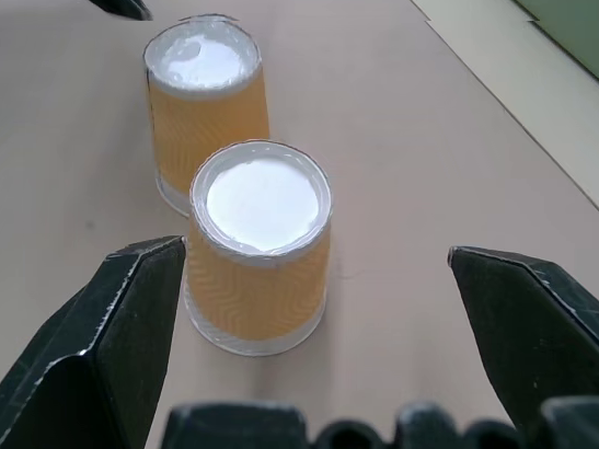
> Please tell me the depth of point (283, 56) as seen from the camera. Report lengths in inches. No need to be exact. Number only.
14
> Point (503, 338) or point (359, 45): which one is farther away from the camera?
point (359, 45)
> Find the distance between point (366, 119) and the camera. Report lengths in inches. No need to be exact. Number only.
12
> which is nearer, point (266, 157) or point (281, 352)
point (266, 157)
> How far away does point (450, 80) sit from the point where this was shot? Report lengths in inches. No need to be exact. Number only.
14
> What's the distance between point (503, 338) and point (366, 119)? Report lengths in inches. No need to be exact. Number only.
10
